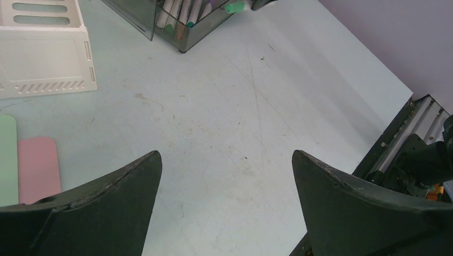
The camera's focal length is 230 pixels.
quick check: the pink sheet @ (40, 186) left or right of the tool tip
left
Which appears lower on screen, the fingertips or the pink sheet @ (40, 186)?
the pink sheet @ (40, 186)
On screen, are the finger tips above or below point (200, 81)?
below
